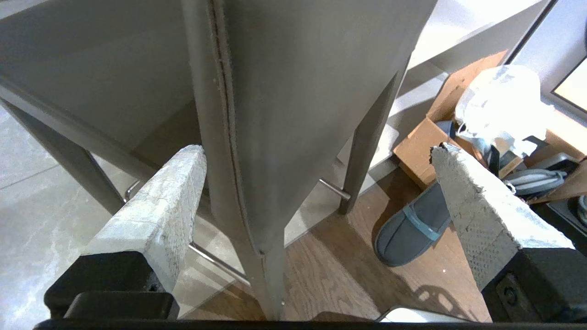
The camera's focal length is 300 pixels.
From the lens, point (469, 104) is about 72.8cm away.
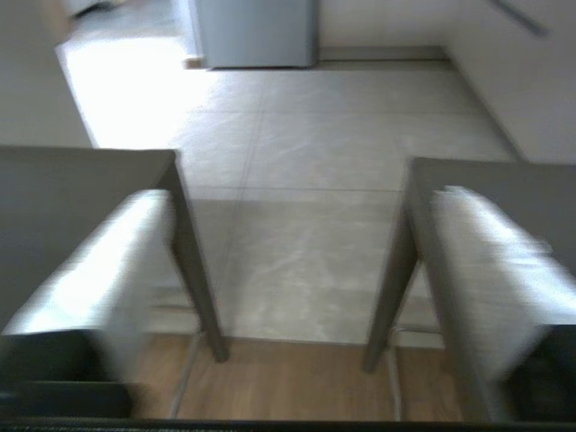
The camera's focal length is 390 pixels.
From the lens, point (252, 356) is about 90.5cm away.
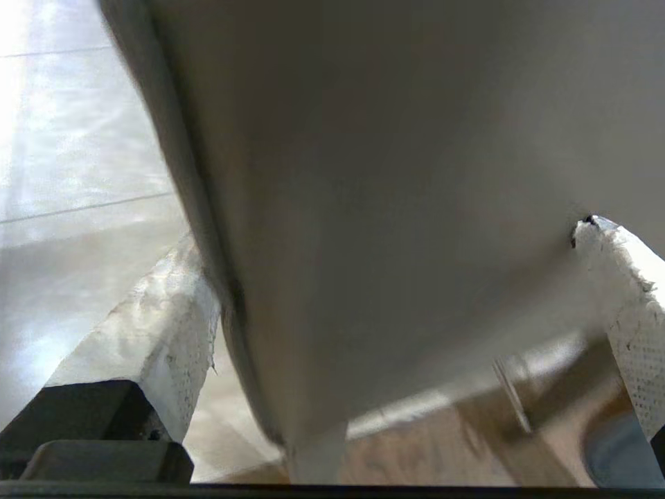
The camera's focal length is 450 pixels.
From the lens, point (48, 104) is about 120.1cm away.
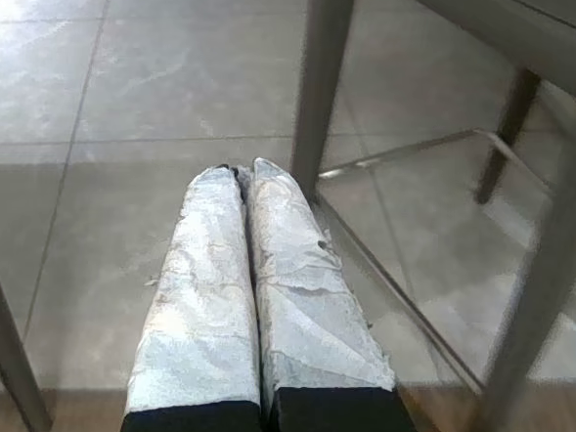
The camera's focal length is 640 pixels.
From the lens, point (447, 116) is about 142.8cm away.
